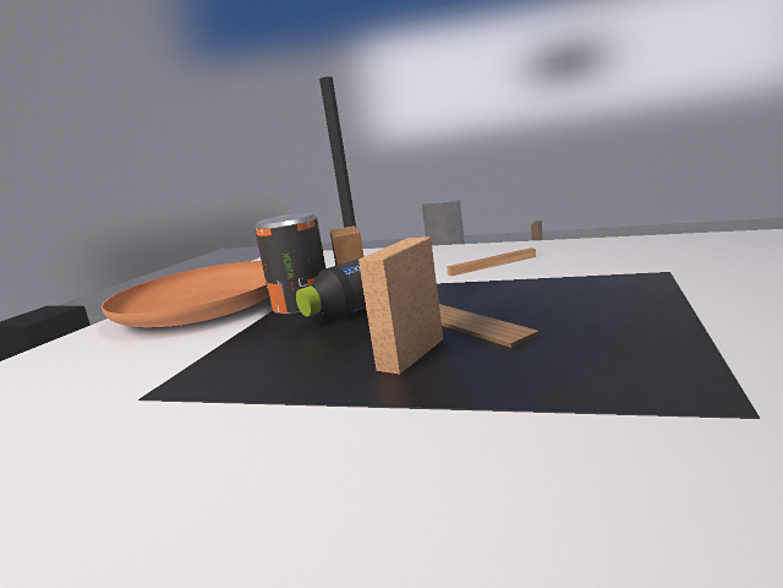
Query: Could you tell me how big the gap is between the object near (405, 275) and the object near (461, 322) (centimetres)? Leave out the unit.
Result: 2
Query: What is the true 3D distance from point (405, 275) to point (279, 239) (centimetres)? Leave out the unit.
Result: 22
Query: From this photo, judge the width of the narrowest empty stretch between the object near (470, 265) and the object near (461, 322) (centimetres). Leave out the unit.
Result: 12
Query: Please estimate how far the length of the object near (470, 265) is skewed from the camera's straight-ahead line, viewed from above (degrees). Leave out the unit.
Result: 74
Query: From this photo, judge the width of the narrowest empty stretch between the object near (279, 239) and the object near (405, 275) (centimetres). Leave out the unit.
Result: 18
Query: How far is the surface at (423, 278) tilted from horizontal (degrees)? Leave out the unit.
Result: 90
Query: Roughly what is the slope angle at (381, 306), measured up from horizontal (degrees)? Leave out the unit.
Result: 90
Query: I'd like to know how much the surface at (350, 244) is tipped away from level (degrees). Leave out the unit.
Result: 90
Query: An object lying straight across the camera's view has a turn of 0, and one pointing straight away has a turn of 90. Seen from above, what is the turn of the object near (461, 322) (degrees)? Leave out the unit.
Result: 56
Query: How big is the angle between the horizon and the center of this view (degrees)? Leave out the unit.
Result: 16
